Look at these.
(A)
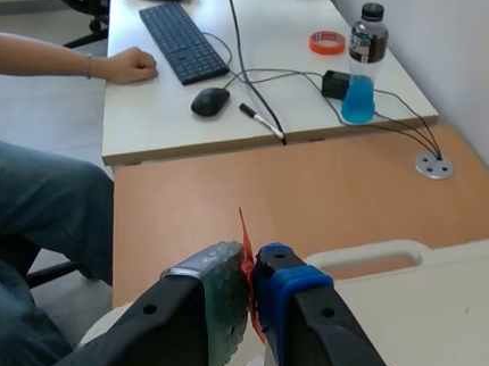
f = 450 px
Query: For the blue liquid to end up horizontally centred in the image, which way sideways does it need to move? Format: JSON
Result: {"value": "left"}
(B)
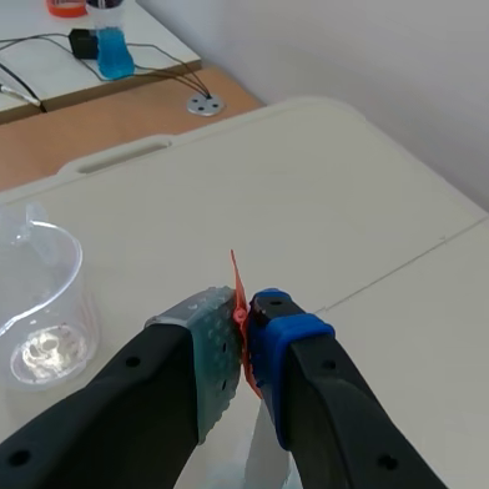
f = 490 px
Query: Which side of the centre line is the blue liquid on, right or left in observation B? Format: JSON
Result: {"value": "left"}
